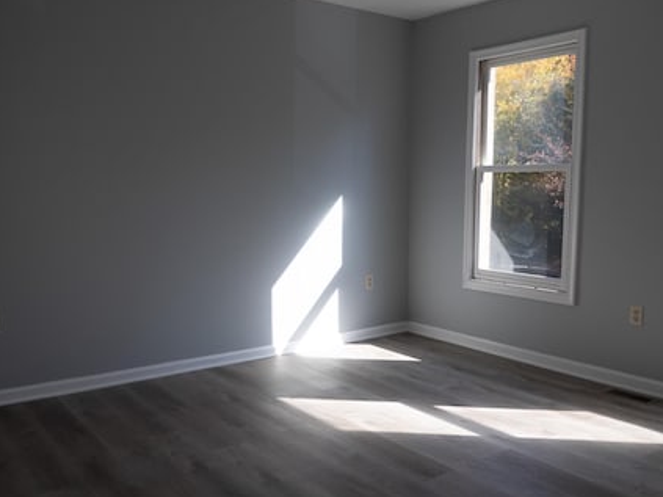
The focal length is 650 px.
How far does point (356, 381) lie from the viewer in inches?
155

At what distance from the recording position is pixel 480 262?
15.6ft

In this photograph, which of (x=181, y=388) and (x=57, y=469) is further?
(x=181, y=388)

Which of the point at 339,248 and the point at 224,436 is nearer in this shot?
the point at 224,436

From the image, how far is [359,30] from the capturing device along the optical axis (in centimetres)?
478

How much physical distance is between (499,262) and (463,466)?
85.2 inches

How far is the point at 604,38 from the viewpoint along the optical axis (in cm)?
380

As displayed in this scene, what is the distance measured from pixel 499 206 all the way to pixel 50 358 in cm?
305

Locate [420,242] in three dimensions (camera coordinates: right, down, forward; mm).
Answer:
(712, -48, 5156)

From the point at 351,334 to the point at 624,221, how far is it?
2.14 metres

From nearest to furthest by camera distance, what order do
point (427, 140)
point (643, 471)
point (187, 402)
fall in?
point (643, 471) → point (187, 402) → point (427, 140)

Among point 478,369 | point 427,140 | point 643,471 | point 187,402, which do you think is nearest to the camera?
point 643,471

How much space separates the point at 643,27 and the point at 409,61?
187cm

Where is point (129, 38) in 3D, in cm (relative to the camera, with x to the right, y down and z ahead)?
(-115, -120, 378)

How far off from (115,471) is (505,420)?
73.6 inches

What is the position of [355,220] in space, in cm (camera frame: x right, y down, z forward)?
(18, -21, 491)

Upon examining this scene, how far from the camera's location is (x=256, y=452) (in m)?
2.89

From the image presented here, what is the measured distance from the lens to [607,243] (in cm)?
389

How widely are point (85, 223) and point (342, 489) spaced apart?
2.15 metres

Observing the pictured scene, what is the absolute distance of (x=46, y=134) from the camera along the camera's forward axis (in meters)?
3.56

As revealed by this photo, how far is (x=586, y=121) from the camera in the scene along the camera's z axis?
3923mm

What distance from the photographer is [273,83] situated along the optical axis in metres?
4.36
